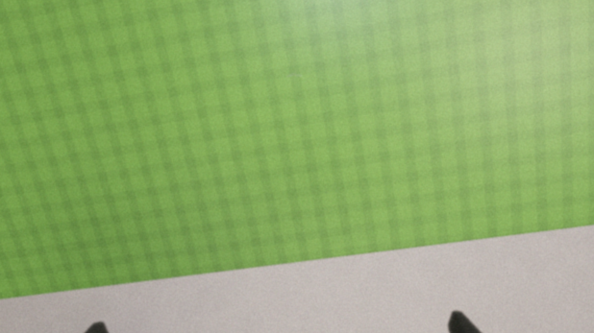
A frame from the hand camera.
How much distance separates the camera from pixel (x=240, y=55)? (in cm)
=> 20.5 cm
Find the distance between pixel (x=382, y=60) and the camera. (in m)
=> 0.200 m
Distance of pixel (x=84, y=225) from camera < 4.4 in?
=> No
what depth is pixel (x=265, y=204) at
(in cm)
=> 22.5 cm
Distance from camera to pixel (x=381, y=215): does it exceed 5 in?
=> Yes
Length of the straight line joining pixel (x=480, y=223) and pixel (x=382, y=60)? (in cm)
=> 9.4 cm
